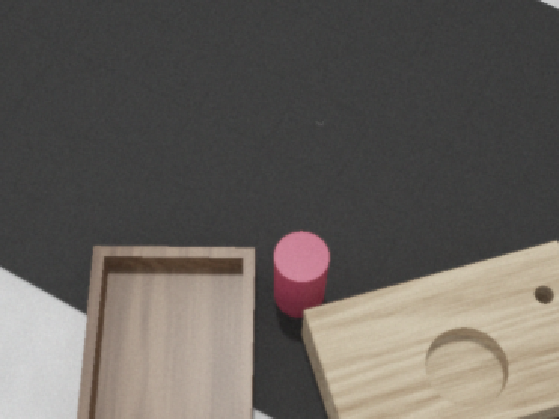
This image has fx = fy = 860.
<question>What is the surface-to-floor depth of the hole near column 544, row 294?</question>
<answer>1.2 cm</answer>
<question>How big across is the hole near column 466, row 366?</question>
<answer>2.8 cm</answer>
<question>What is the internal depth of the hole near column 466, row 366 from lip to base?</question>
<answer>0.8 cm</answer>
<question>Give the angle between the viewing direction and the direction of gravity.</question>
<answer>28°</answer>
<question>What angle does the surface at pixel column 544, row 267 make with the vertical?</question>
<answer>90°</answer>
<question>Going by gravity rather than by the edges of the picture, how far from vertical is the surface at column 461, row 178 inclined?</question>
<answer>90°</answer>
